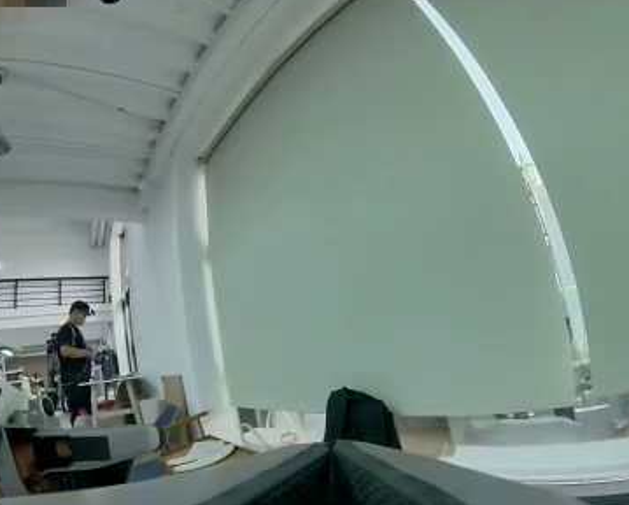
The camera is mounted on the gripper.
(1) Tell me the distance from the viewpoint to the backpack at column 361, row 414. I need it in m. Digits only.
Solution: 0.742
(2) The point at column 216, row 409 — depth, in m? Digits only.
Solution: 1.403
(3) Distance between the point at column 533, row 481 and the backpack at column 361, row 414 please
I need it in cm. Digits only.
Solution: 63.7
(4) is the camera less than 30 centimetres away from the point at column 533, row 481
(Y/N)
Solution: N.
